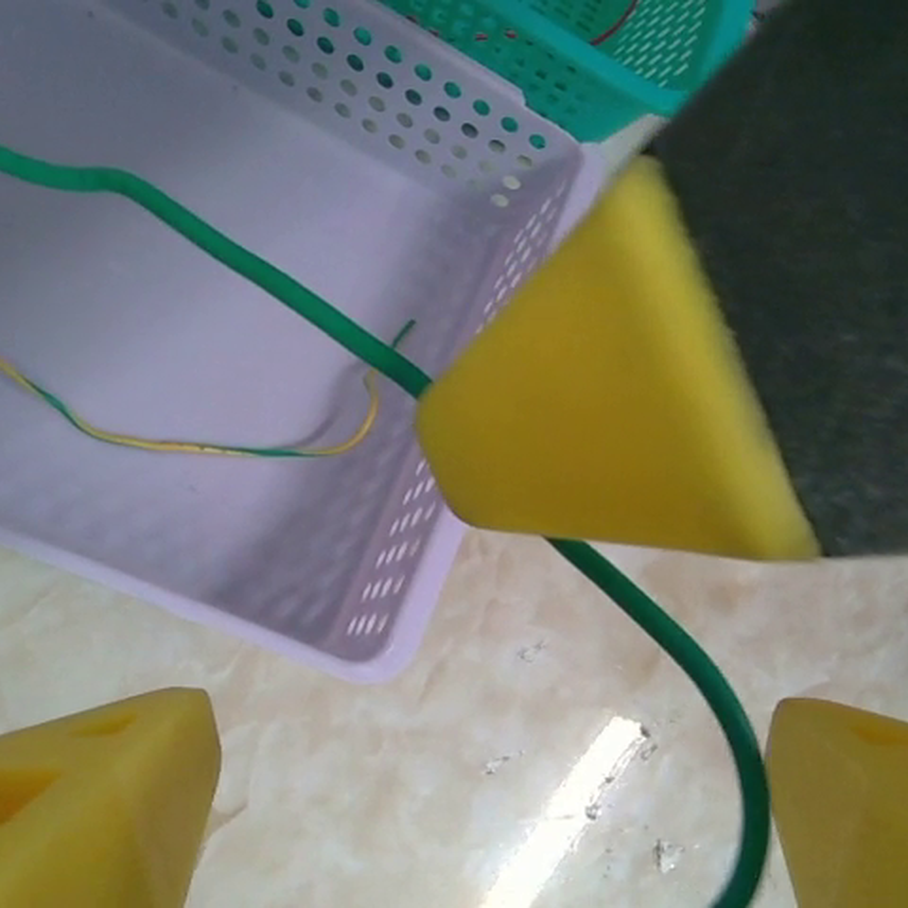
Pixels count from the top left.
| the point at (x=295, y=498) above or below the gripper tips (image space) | Above. |
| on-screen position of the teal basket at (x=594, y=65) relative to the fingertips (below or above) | Above. |
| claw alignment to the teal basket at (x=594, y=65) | 4.3 centimeters to the right; 8.5 centimeters up. |
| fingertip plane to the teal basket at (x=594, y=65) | 28.5 centimeters. |
